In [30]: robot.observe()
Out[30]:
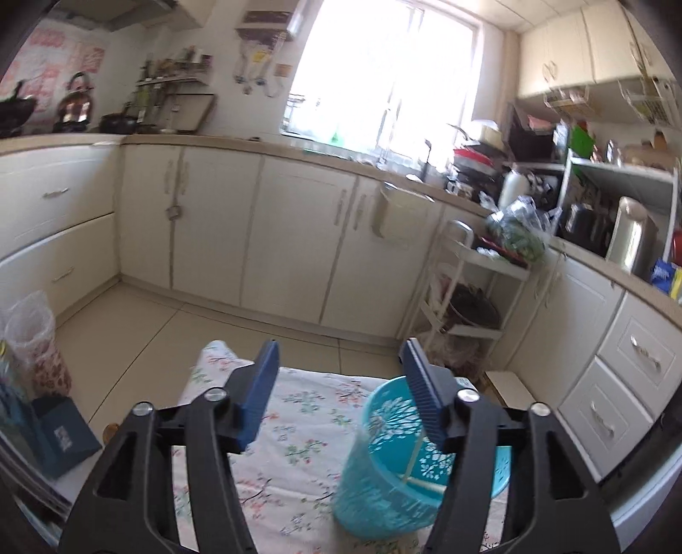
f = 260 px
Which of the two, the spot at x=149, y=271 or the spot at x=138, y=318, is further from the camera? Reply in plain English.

Depth comparison of the spot at x=149, y=271 and the spot at x=138, y=318: the farther is the spot at x=149, y=271.

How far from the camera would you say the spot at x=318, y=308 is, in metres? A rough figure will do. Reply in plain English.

The distance between the lens and the spot at x=318, y=308 is 1.14 meters.

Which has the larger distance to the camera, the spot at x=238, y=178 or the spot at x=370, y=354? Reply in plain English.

Of the spot at x=238, y=178 and the spot at x=370, y=354, the more distant from the viewpoint is the spot at x=370, y=354.

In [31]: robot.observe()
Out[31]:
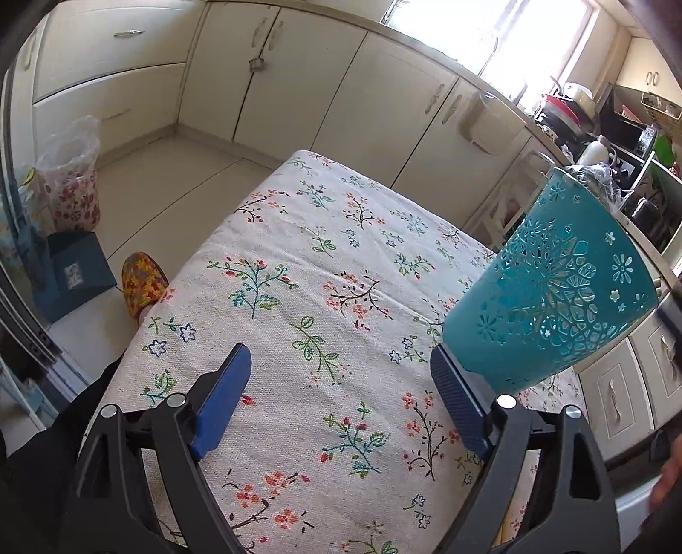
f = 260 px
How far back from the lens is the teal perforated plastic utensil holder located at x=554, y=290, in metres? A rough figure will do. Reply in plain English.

By my estimate, the teal perforated plastic utensil holder located at x=554, y=290 is 0.11 meters from the camera.

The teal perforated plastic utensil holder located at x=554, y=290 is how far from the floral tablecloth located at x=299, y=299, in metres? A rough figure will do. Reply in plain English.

The floral tablecloth located at x=299, y=299 and the teal perforated plastic utensil holder located at x=554, y=290 are 0.16 meters apart.

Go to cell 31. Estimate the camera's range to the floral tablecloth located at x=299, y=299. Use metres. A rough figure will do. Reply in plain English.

From the lens, the floral tablecloth located at x=299, y=299 is about 0.17 meters away.

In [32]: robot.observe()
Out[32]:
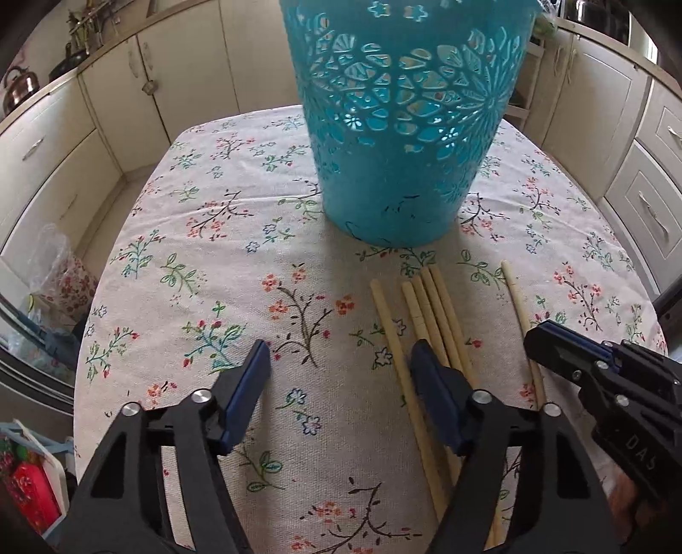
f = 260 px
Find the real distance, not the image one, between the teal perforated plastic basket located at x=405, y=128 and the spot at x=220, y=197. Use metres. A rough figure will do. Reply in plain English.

Taking depth into account, the teal perforated plastic basket located at x=405, y=128 and the spot at x=220, y=197 are 0.16 meters apart.

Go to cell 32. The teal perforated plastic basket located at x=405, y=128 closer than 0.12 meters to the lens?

Yes.

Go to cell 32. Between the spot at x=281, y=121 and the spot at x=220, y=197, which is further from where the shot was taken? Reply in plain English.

Between the spot at x=220, y=197 and the spot at x=281, y=121, the more distant from the lens is the spot at x=281, y=121.

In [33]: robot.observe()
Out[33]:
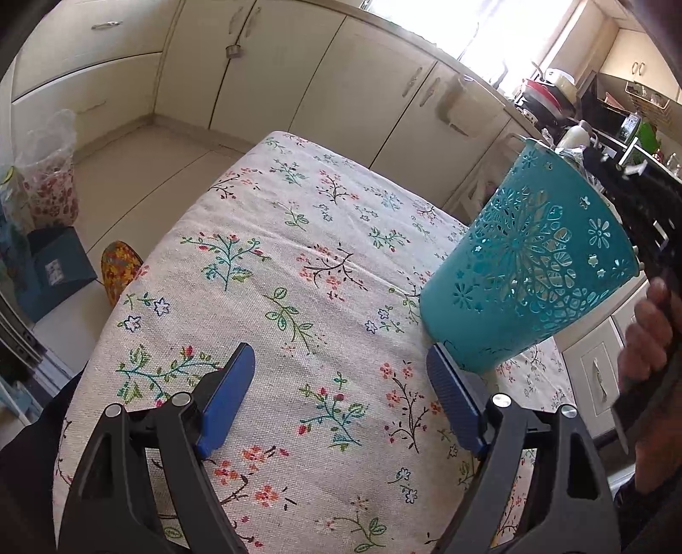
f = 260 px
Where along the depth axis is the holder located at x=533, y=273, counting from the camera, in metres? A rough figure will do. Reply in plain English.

The holder located at x=533, y=273 appears at a camera distance of 0.12 meters.

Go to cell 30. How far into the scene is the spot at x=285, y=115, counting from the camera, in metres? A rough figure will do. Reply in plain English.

The spot at x=285, y=115 lies at roughly 1.32 meters from the camera.

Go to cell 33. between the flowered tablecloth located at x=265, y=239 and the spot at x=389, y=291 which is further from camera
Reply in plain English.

For the flowered tablecloth located at x=265, y=239 versus the spot at x=389, y=291, the deeper object is the spot at x=389, y=291.

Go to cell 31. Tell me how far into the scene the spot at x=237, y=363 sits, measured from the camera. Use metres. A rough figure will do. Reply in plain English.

The scene depth at the spot at x=237, y=363 is 0.10 meters.

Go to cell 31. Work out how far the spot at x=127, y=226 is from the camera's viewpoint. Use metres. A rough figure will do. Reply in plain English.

The picture puts the spot at x=127, y=226 at a depth of 0.60 meters.

